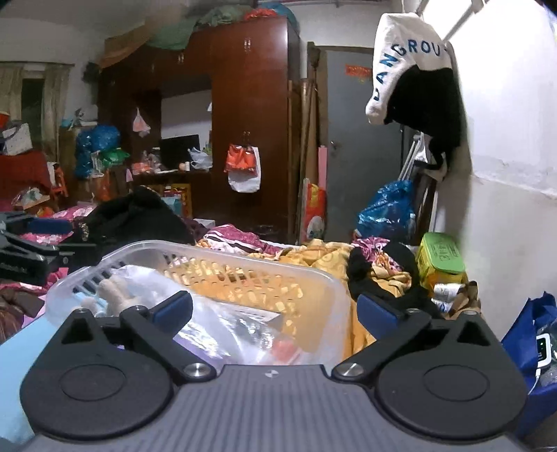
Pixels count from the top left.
Depth estimate for the spot at (461,276), please.
approximately 0.80 metres
Determine the distance from the spot at (70,296) to the spot at (213,88).
approximately 2.53 metres
Depth-wise, the spot at (190,31) or the spot at (400,91): which comes first?
the spot at (400,91)
I want to know how far the spot at (346,198) is from the camera.
approximately 2.50 metres
Distance from camera: which is greater, the spot at (70,296) or the spot at (230,110)?
the spot at (230,110)
